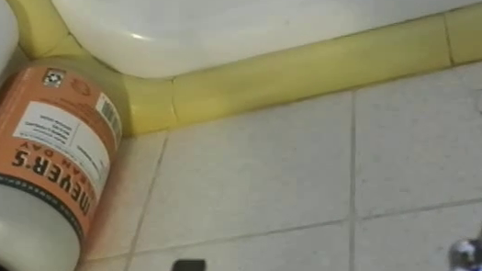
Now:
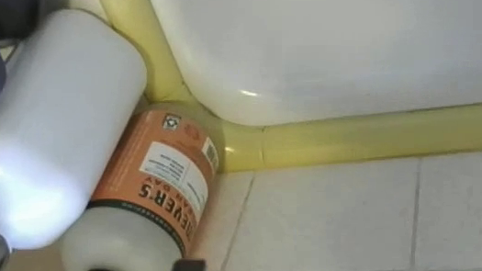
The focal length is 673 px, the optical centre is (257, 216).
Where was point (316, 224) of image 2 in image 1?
[239, 180]
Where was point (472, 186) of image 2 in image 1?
[416, 114]
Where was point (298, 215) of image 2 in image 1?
[219, 172]
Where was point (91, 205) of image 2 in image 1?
out of view
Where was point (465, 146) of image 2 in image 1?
[405, 70]
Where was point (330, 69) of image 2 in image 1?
out of view
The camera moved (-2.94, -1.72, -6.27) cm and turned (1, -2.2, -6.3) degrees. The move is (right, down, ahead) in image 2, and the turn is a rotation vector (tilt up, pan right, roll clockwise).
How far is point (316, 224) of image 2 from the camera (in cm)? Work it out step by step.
In image 1: (239, 180)
Lens distortion: small
With the camera's turn undone = (239, 180) rotated by (-1, 2.2, 6.3) degrees = (268, 191)
Shift in x = 268 - 316 = -48 px
Pixels from centre = 268 - 257 = 11 px
Depth = (focal length × move right - pixels from centre × move ahead) / shift = (673 × (-2.94) - 11 × (-6.27)) / (-48) = (-1978.62 - (-68.97)) / (-48) = -1909.65 / (-48) = 39.8 cm
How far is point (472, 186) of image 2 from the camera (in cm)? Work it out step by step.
In image 1: (416, 114)
Lens distortion: small
With the camera's turn undone = (416, 114) rotated by (-1, 2.2, 6.3) degrees = (453, 145)
Shift in y = 145 - 186 = -41 px
Pixels from centre = 145 - 216 = -71 px
Depth = (focal length × move down - pixels from centre × move ahead) / shift = (673 × (-1.72) - (-71) × (-6.27)) / (-41) = (-1157.56 - 445.17) / (-41) = -1602.73 / (-41) = 39.1 cm
